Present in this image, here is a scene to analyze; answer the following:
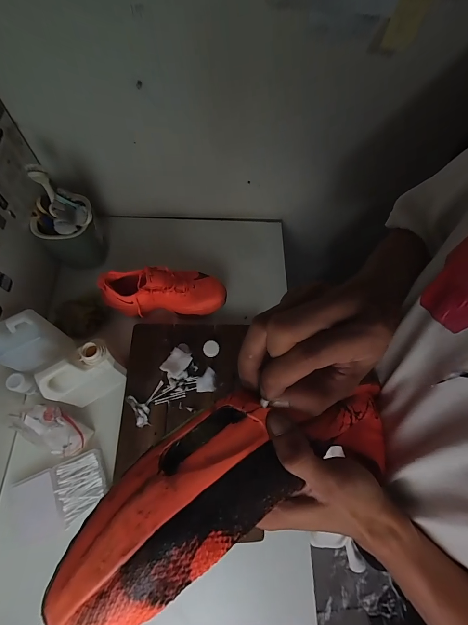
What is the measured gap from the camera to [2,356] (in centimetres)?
50.2

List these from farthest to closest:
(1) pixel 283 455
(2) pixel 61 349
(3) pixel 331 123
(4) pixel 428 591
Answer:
1. (3) pixel 331 123
2. (2) pixel 61 349
3. (4) pixel 428 591
4. (1) pixel 283 455

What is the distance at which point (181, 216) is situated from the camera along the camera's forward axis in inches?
34.22

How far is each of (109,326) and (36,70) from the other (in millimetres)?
524

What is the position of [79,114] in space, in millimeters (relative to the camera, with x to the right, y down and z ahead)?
(-338, -433, 648)

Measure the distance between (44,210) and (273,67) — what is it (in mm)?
544

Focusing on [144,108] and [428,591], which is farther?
[144,108]

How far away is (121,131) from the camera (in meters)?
0.690

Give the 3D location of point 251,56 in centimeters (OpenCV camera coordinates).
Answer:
(2.6, -39.6, 45.9)

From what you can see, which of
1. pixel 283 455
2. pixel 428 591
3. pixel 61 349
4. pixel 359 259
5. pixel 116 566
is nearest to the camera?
pixel 116 566

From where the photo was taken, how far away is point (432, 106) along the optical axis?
61.9 cm

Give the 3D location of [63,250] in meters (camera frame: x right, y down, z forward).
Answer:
(-0.394, -0.144, 0.686)

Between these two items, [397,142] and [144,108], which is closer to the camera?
[144,108]

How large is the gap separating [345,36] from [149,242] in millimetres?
610

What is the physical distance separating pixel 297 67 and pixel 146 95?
0.288 meters

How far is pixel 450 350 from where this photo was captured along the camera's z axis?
0.681 feet

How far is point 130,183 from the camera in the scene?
851 millimetres

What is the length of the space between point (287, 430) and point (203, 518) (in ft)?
0.231

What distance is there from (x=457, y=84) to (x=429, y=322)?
63.7cm

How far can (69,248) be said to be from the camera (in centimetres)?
69.1

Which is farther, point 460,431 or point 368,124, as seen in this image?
point 368,124

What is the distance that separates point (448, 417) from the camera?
0.203 metres

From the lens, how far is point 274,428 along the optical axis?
0.197m
